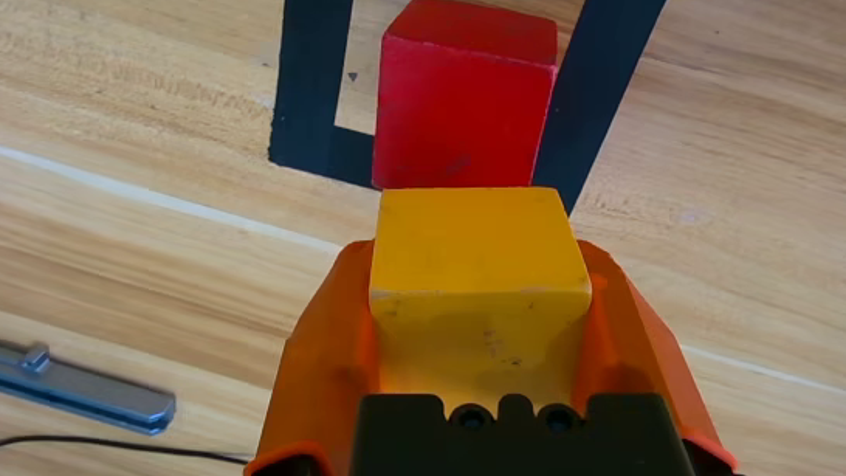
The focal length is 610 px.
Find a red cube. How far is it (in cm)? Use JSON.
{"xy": [462, 107], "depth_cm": 14.1}
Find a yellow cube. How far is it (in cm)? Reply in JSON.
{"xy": [478, 270], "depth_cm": 11.6}
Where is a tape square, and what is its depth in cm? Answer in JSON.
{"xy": [315, 30], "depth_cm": 17.8}
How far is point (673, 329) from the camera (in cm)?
21.9
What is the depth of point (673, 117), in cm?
17.6
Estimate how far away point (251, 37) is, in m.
0.18
